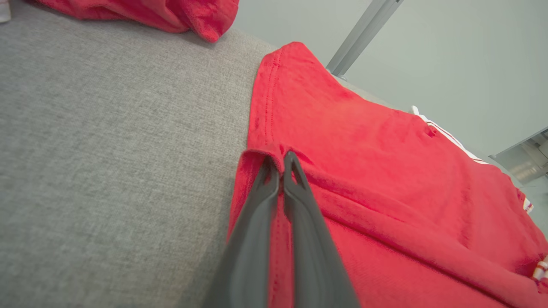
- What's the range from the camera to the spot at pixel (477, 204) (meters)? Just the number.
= 0.202
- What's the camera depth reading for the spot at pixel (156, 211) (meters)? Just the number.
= 0.090
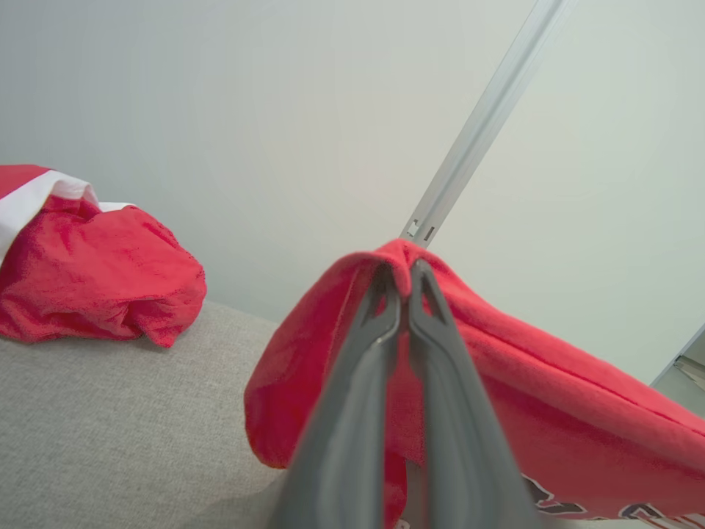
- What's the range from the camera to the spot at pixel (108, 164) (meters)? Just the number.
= 0.551
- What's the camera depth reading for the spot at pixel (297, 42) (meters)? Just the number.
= 0.489
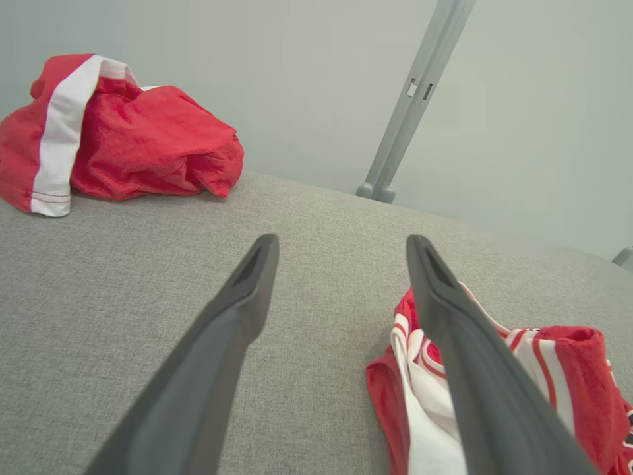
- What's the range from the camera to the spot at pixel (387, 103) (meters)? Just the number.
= 0.685
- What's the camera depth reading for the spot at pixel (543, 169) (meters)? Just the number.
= 0.797
